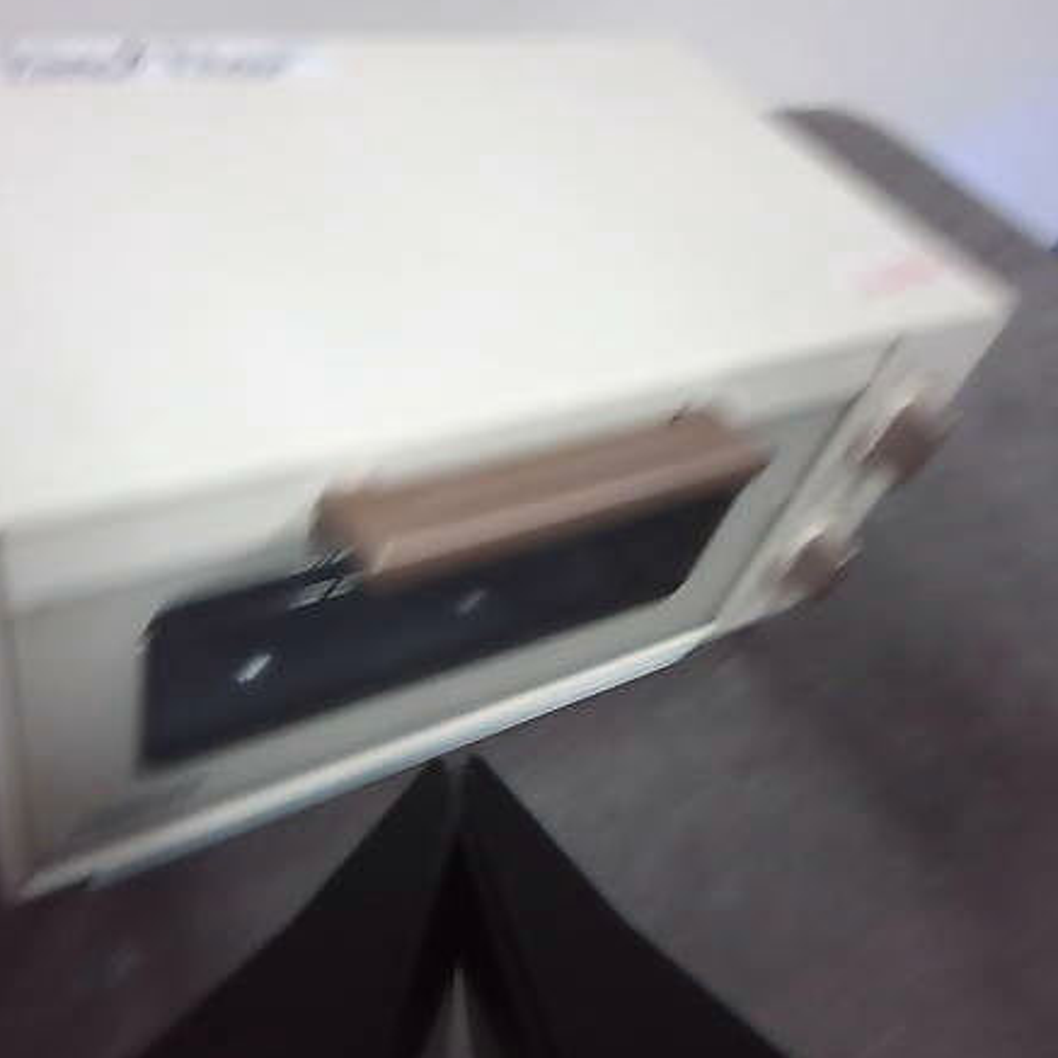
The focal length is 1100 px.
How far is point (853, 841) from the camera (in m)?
0.469
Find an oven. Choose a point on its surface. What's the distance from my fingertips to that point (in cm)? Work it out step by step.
Where the fingertips would meet: at (467, 788), depth ≈ 12.3 cm
Oven: at (395, 354), depth ≈ 28.5 cm
Ahead = object depth - fingertip depth = 28.5 - 12.3 = 16.2 cm
Right of the fingertips ≈ -1.7 cm
Down from the fingertips ≈ -7.4 cm
Straight-line distance = √(ahead² + right² + down²) = √(16.2² + (-1.7)² + (-7.4)²) = 17.9 cm
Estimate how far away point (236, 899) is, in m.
0.386
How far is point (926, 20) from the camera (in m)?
0.972
